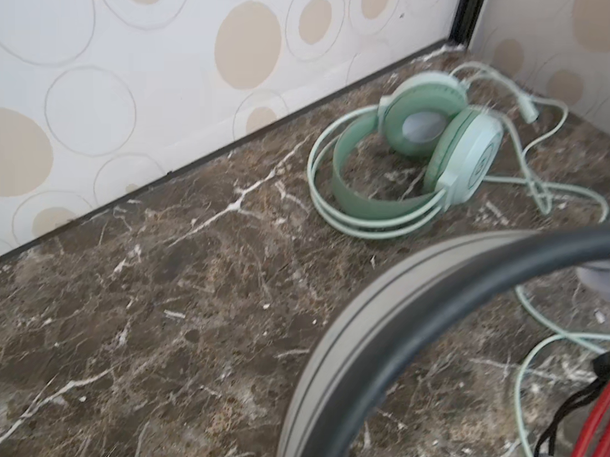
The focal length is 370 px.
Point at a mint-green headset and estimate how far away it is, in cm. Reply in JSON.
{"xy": [427, 121], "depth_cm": 47.1}
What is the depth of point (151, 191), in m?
0.518
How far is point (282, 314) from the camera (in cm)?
41.2
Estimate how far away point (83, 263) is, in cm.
46.3
